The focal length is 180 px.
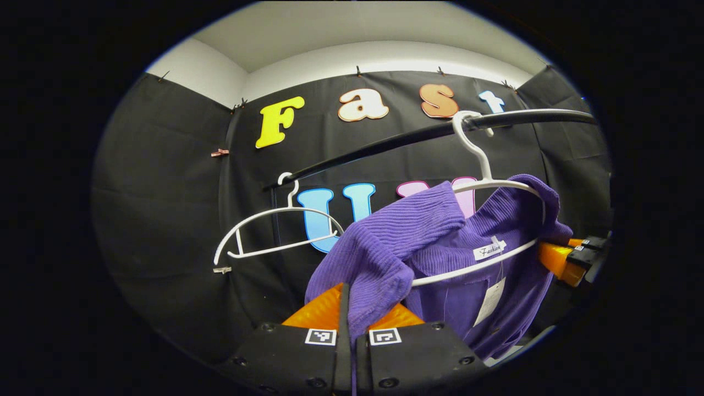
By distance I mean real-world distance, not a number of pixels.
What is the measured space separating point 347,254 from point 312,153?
691 millimetres

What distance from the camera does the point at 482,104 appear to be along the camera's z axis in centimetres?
60.2

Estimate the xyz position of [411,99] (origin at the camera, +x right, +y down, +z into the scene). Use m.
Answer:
(0.291, -0.561, 0.694)

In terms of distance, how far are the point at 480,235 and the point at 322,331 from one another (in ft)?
0.717

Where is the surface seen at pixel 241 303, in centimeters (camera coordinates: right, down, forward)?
(-67.5, 71.5, 73.9)

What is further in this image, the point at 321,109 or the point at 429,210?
the point at 321,109

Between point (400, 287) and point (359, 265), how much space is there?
0.042 m

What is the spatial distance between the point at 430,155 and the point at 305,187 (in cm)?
55.6

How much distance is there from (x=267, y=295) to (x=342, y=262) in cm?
93.5

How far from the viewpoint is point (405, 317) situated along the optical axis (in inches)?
3.29

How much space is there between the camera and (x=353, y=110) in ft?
2.411

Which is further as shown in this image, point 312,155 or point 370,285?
point 312,155

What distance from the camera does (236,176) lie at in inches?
31.54

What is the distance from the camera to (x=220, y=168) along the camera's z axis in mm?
788

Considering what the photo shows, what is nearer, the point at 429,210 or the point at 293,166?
the point at 429,210

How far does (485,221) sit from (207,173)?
3.638 ft

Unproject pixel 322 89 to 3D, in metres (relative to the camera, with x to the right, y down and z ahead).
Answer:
(-0.160, -0.689, 0.776)

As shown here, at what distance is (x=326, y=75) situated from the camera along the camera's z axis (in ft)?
2.658

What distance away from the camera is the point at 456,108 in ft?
2.108

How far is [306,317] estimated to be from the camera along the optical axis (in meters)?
0.081

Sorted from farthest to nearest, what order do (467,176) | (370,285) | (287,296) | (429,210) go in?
(287,296), (467,176), (429,210), (370,285)

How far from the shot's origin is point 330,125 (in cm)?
74.5

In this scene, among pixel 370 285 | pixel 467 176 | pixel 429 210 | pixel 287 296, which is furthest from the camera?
pixel 287 296
